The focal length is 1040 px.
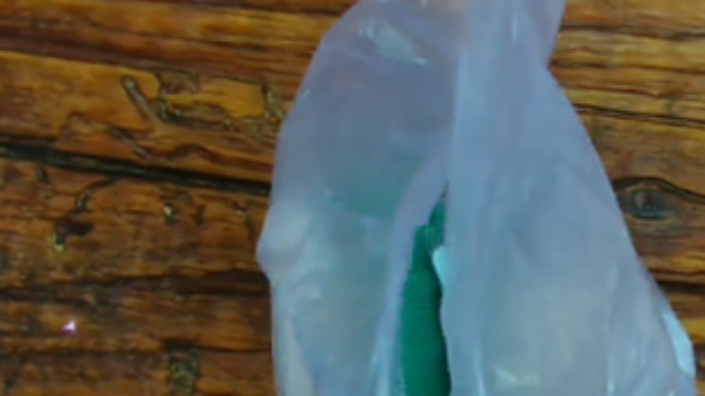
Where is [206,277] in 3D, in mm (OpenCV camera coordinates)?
(-82, 45, 599)

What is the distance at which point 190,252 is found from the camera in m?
0.599

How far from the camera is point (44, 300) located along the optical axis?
60.6cm

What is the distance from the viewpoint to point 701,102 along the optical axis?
575 mm

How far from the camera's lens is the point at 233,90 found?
1.953 ft

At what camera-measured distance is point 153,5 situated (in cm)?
59.8

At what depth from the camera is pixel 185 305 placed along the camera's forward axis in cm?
60.0

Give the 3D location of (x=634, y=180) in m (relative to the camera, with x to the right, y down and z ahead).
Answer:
(0.160, -0.010, 0.580)

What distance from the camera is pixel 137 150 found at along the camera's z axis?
60.0 centimetres

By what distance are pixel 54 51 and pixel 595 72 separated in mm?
300

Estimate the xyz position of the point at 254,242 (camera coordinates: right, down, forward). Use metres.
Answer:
(-0.055, 0.025, 0.596)

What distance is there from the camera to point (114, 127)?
0.601 metres

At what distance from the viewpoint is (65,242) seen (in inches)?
23.79
